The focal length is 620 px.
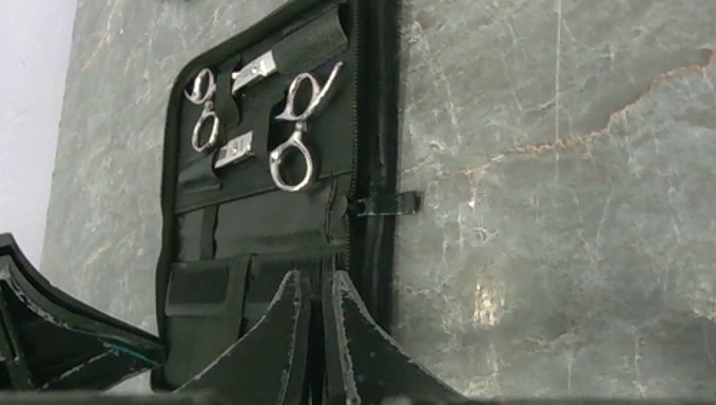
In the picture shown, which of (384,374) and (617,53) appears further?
(617,53)

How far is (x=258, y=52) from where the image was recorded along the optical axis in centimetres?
33.5

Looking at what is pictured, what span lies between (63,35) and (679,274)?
90.0 cm

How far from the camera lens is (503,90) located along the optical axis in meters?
0.212

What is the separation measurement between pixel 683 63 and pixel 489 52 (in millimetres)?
69

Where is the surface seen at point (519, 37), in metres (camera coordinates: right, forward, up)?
(0.054, 0.211, 0.055)

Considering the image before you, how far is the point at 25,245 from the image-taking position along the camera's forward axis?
80.6 centimetres

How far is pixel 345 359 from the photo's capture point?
0.291ft

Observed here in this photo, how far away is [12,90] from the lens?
820mm

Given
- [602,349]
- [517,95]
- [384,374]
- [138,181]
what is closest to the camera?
[384,374]

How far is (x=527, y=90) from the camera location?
8.05 inches

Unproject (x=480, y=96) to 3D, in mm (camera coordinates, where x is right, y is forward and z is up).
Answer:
(43, 221, 37)

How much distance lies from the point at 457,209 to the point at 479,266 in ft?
0.075

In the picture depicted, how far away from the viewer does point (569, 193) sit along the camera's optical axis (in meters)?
0.187

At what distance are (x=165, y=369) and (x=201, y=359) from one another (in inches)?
2.10

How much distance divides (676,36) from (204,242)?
0.900ft

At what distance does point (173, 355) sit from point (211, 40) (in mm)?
210

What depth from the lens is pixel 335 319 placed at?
4.22 inches

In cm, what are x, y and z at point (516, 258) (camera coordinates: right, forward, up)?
(5.0, 19.8, -1.8)

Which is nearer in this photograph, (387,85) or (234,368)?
(234,368)

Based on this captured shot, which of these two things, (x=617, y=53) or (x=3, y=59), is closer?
(x=617, y=53)

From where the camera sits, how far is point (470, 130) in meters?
0.221

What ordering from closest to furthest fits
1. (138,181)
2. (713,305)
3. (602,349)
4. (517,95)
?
(713,305) < (602,349) < (517,95) < (138,181)
